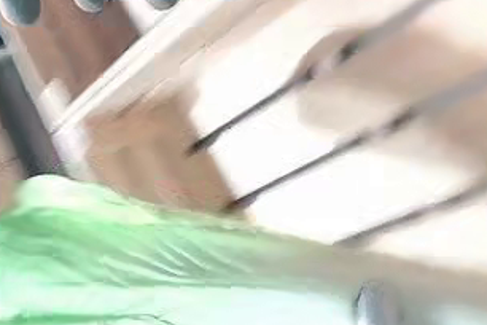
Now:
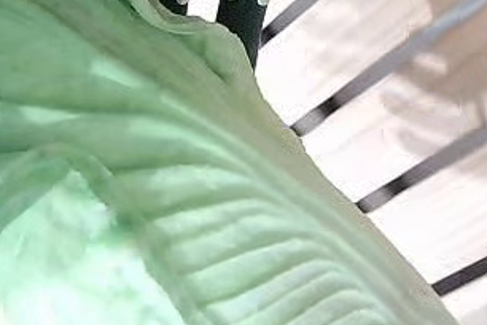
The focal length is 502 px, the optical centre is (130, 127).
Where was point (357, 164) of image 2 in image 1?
[395, 245]
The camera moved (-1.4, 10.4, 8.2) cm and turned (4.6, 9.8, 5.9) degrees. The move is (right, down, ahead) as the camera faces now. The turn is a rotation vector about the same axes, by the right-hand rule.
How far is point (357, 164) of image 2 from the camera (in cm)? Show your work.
Match in image 1: (395, 245)
Lens distortion: small
Without the rotation = (395, 245) rotated by (-4.6, -9.8, -5.9) degrees = (309, 256)
Disparity in y = 256 - 164 = 92 px
Pixels from centre = 256 - 127 = 129 px
Depth = (focal length × move down - pixels from centre × move ahead) / disparity = (502 × 10.4 - 129 × 8.2) / 92 = (5220.8 - 1057.8) / 92 = 4163 / 92 = 45.2 cm
